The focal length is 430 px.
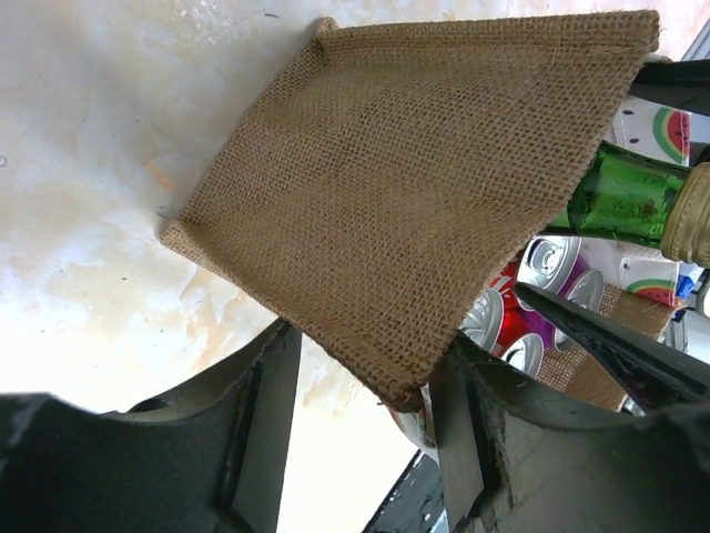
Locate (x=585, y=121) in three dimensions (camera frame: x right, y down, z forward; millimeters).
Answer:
(63, -41, 120)

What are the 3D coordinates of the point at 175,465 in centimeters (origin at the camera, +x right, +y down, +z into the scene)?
(-2.2, 2.4, 5.1)

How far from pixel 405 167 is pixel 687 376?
4.22 inches

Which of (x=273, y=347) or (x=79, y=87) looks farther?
(x=79, y=87)

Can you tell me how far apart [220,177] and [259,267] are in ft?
0.21

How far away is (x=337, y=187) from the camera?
15.8 cm

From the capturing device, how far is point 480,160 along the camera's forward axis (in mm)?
133

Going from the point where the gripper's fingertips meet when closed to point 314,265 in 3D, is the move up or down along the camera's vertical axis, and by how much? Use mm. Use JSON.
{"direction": "up", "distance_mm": 20}

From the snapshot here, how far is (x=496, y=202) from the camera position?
0.13 m

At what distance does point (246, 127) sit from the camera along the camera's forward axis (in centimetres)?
20.4

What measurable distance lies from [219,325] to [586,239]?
0.22 meters

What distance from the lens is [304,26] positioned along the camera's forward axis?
0.21m

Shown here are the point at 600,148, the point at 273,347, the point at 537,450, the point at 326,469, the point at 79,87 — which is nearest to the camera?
the point at 537,450

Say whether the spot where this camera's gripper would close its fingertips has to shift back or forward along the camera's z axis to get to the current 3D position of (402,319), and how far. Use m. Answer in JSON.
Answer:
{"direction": "back", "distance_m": 0.030}

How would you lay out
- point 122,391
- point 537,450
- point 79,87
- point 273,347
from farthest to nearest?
point 122,391 > point 79,87 > point 273,347 > point 537,450

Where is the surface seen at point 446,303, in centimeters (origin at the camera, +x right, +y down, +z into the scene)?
(2.3, 1.0, 11.5)

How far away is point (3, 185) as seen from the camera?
0.16 m

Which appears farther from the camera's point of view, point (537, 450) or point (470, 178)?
point (470, 178)

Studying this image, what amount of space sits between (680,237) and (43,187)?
0.718 feet

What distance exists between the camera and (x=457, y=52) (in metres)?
0.16

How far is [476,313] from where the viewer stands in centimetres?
17.8

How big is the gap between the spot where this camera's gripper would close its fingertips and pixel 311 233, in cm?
3.6

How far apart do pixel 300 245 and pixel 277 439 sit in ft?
0.22

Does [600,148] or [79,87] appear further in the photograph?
[79,87]

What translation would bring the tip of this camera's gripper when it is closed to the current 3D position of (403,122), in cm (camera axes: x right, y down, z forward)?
(1.4, -7.1, 0.5)

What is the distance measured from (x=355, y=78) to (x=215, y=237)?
0.297ft

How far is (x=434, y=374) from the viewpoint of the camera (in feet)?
0.40
